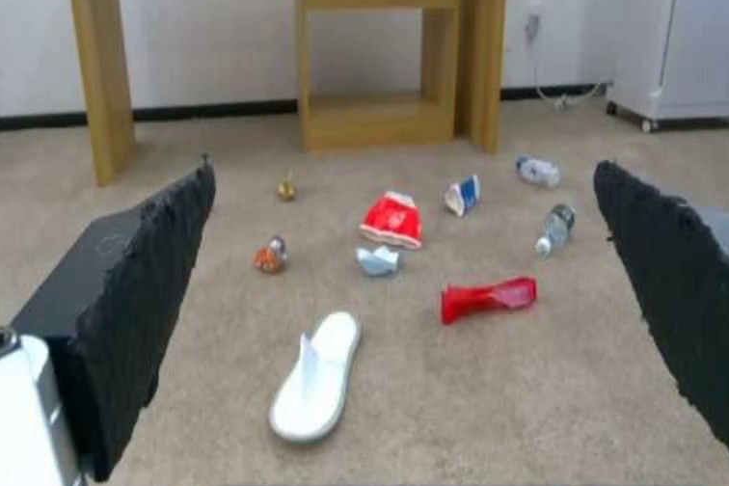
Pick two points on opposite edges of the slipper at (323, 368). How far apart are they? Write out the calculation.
True size ≈ 23.9 cm
Edges: (292, 442), (348, 313)
Apparent size = sqrt((348 - 292)^2 + (442 - 313)^2) = 141 px
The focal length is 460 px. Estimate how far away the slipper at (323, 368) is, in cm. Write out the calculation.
Depth = focal length * true size / apparent size = 460 * 23.9 / 141 = 78.0 cm
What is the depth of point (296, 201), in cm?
136.3
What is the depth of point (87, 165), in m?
1.580
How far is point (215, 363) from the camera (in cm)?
81.7
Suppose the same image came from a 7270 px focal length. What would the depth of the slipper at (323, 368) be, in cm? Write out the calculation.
Depth = focal length * true size / apparent size = 7270 * 23.9 / 141 = 1232.3 cm
